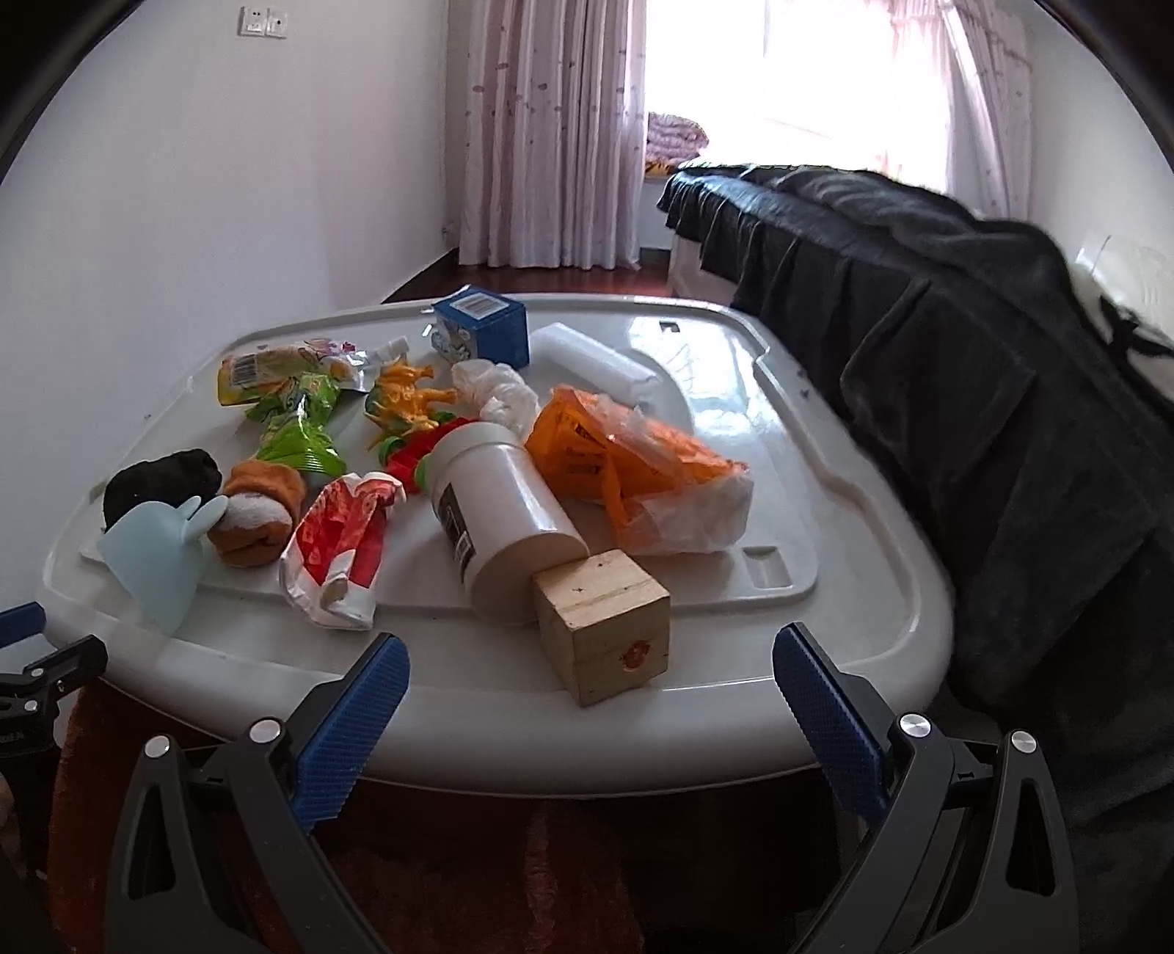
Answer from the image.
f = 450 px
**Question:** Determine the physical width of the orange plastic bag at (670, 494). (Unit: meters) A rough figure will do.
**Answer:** 0.05m

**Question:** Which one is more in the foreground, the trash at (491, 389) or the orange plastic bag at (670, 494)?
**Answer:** the orange plastic bag

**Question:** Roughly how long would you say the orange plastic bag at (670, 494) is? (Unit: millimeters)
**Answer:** 105mm

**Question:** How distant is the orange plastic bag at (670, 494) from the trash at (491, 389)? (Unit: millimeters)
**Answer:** 145mm

